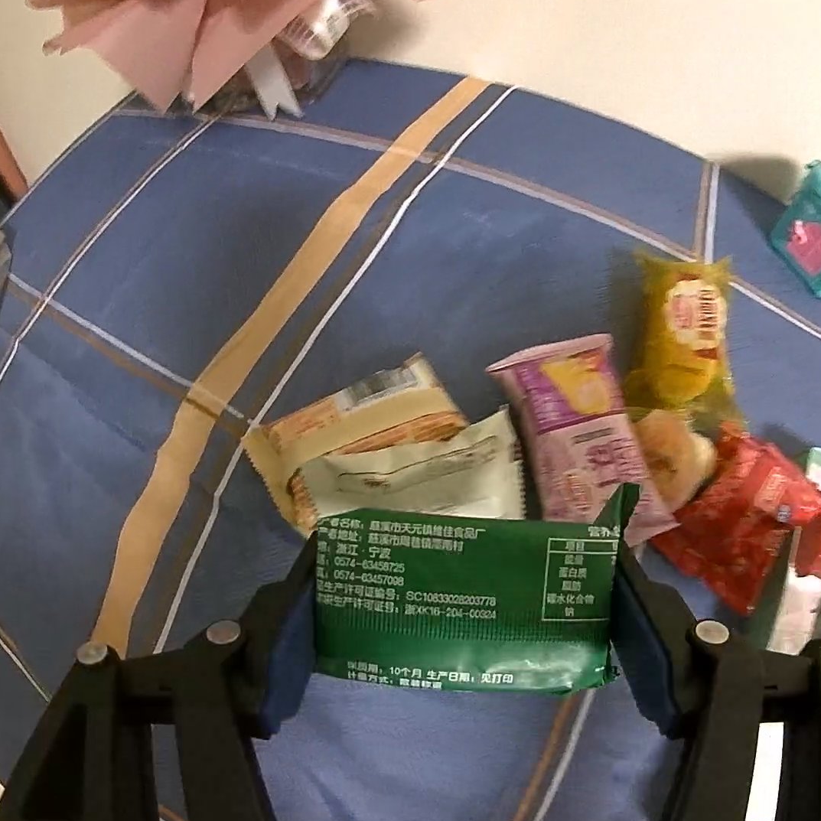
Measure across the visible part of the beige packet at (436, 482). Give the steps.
Actual span ≈ 9.0 cm
Opposite edges: (315, 513), (520, 461)
Span in pixels = √((520 - 315)² + (513 - 461)²) = 211 px
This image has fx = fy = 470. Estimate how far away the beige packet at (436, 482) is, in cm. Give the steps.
Depth = focal length · actual span / span in pixels = 470 · 9.0 / 211 = 20.0 cm
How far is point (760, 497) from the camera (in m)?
0.187
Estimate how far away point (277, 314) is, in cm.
25.6
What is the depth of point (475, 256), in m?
0.278
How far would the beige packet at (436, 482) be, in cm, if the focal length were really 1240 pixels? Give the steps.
Depth = focal length · actual span / span in pixels = 1240 · 9.0 / 211 = 52.9 cm
